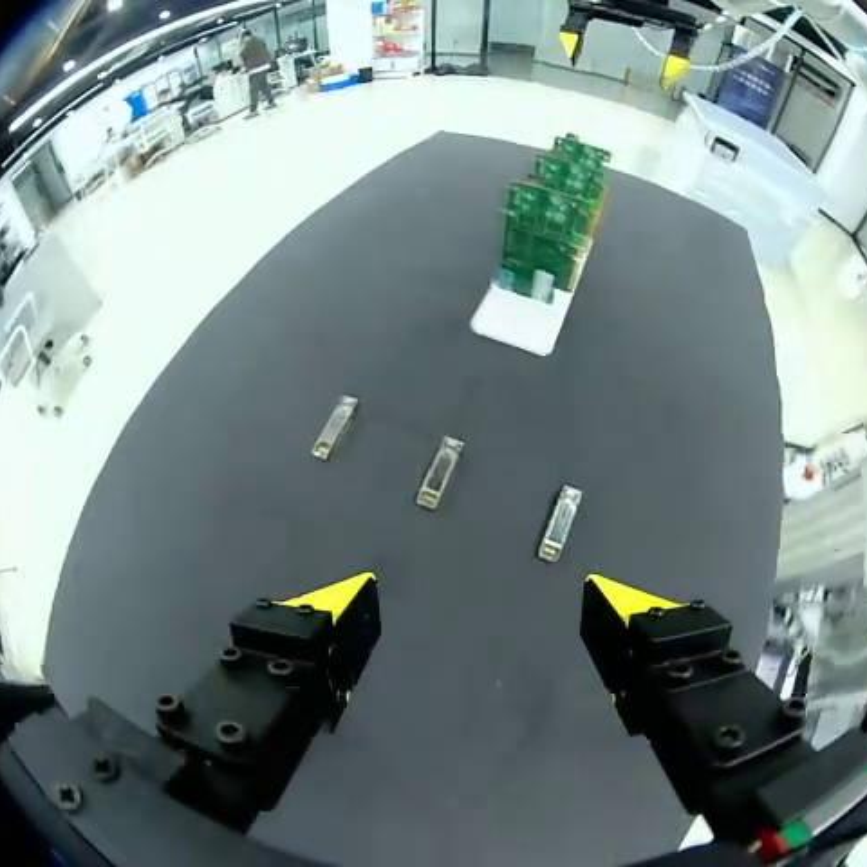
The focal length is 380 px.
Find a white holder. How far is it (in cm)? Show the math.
Location: (522, 324)
Edge pixels: (483, 299), (560, 325)
Size in the image = sqrt((560 - 483)^2 + (325 - 299)^2) = 81 px
Actual size ≈ 8.3 cm
Depth = focal length * actual size / size in the image = 380 * 8.3 / 81 = 38.9 cm
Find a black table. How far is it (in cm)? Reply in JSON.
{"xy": [273, 544], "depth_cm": 25.4}
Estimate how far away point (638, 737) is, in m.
0.206
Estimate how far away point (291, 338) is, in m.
0.342
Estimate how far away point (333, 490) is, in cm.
28.0
